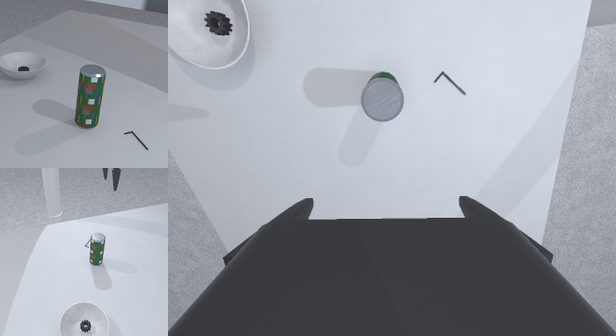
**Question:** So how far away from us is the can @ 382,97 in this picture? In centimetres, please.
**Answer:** 27.1 centimetres

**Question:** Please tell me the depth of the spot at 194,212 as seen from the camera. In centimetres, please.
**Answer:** 121.4 centimetres

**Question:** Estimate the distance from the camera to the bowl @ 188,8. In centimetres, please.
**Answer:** 32.5 centimetres

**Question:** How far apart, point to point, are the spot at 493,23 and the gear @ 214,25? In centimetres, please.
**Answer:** 42.9 centimetres

